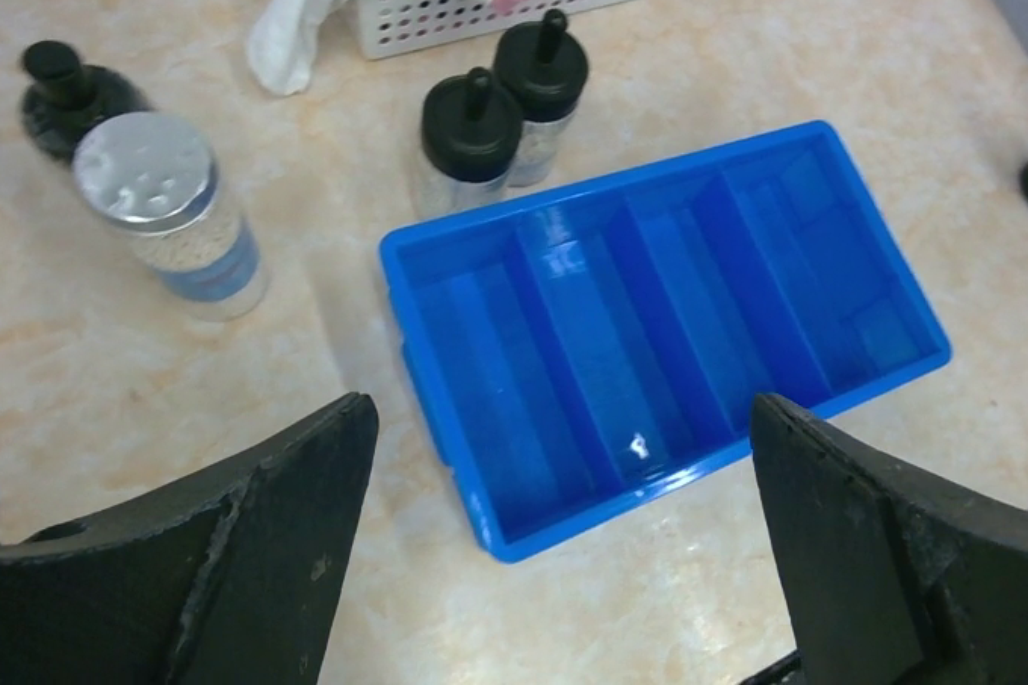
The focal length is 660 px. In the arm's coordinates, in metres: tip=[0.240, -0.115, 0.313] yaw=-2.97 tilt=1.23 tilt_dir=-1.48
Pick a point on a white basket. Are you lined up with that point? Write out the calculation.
White basket: at (404, 18)
Going straight down, the gripper lands at: (471, 495)
Error right in the image ~ -0.062 m
Error up in the image ~ 0.341 m
Image right, in the arm's axes = (cos(yaw), sin(yaw)) = (cos(-2.97), sin(-2.97)) = (-0.985, -0.171)
Image up, in the arm's axes = (-sin(yaw), cos(yaw)) = (0.171, -0.985)
Move = error right * image right + error up * image up = -0.062 * (-0.985, -0.171) + 0.341 * (0.171, -0.985) = (0.119, -0.325) m
New position = tip + move = (0.240, -0.115) + (0.119, -0.325) = (0.359, -0.440) m
Length of the move = sqrt(0.119**2 + (-0.325)**2) = 0.346 m
Lined up (within 0.02 m)? 0.346 >= 0.02, so no
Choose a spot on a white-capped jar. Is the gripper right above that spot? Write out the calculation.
White-capped jar: at (145, 170)
Going straight down, the gripper lands at: (471, 495)
Error right in the image ~ -0.160 m
Error up in the image ~ 0.132 m
Image right, in the arm's axes = (cos(yaw), sin(yaw)) = (cos(-2.97), sin(-2.97)) = (-0.985, -0.171)
Image up, in the arm's axes = (-sin(yaw), cos(yaw)) = (0.171, -0.985)
Move = error right * image right + error up * image up = -0.160 * (-0.985, -0.171) + 0.132 * (0.171, -0.985) = (0.180, -0.103) m
New position = tip + move = (0.240, -0.115) + (0.180, -0.103) = (0.420, -0.218) m
Length of the move = sqrt(0.180**2 + (-0.103)**2) = 0.207 m
Lined up (within 0.02 m)? 0.207 >= 0.02, so no
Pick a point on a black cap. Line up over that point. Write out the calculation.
Black cap: at (541, 61)
Going straight down, the gripper lands at: (471, 495)
Error right in the image ~ 0.029 m
Error up in the image ~ 0.259 m
Image right, in the arm's axes = (cos(yaw), sin(yaw)) = (cos(-2.97), sin(-2.97)) = (-0.985, -0.171)
Image up, in the arm's axes = (-sin(yaw), cos(yaw)) = (0.171, -0.985)
Move = error right * image right + error up * image up = 0.029 * (-0.985, -0.171) + 0.259 * (0.171, -0.985) = (0.016, -0.260) m
New position = tip + move = (0.240, -0.115) + (0.016, -0.260) = (0.256, -0.375) m
Length of the move = sqrt(0.016**2 + (-0.260)**2) = 0.260 m
Already lined up (within 0.02 m)? 0.260 >= 0.02, so no
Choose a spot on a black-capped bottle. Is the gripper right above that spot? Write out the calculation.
Black-capped bottle: at (79, 94)
Going straight down, the gripper lands at: (471, 495)
Error right in the image ~ -0.208 m
Error up in the image ~ 0.183 m
Image right, in the arm's axes = (cos(yaw), sin(yaw)) = (cos(-2.97), sin(-2.97)) = (-0.985, -0.171)
Image up, in the arm's axes = (-sin(yaw), cos(yaw)) = (0.171, -0.985)
Move = error right * image right + error up * image up = -0.208 * (-0.985, -0.171) + 0.183 * (0.171, -0.985) = (0.236, -0.145) m
New position = tip + move = (0.240, -0.115) + (0.236, -0.145) = (0.476, -0.260) m
Length of the move = sqrt(0.236**2 + (-0.145)**2) = 0.277 m
Lined up (within 0.02 m)? 0.277 >= 0.02, so no
